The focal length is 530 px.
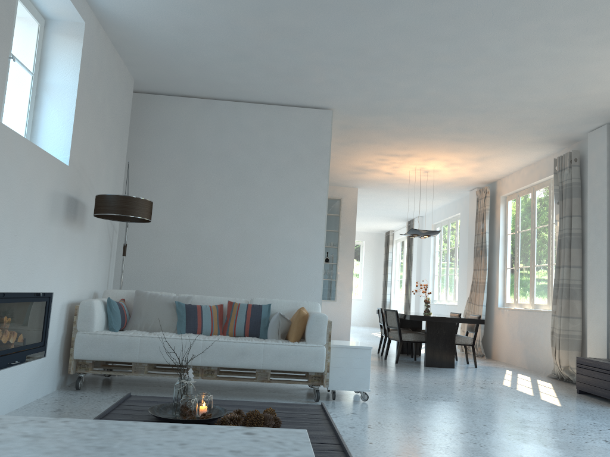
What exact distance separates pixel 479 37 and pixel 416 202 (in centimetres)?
782

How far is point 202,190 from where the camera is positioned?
630 centimetres

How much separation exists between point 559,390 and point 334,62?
454 cm

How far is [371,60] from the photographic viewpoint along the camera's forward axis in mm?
5159

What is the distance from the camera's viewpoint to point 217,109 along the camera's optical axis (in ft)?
21.1

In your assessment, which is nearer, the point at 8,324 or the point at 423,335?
the point at 8,324

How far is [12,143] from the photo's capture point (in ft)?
10.9

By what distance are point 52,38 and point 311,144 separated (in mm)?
3053

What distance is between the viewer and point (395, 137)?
7.55 meters

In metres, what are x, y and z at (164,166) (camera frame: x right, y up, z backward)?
(-1.67, 0.82, -6.30)

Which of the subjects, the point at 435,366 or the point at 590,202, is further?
the point at 435,366

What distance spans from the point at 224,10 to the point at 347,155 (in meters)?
4.50

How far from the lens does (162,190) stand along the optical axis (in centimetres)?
627

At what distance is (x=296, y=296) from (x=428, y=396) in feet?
6.23

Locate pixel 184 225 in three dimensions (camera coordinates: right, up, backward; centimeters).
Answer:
(-142, 11, -624)

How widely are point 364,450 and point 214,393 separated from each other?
1886 mm

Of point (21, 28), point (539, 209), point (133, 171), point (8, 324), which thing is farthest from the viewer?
point (539, 209)

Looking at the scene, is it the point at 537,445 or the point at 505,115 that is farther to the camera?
the point at 505,115

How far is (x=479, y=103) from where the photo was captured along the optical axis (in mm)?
6071

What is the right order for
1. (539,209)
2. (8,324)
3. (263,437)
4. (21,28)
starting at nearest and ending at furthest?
(263,437) → (8,324) → (21,28) → (539,209)

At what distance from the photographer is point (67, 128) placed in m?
4.31

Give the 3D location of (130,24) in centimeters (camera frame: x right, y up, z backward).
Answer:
(-156, 190, -474)

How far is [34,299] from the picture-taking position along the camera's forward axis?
385 centimetres
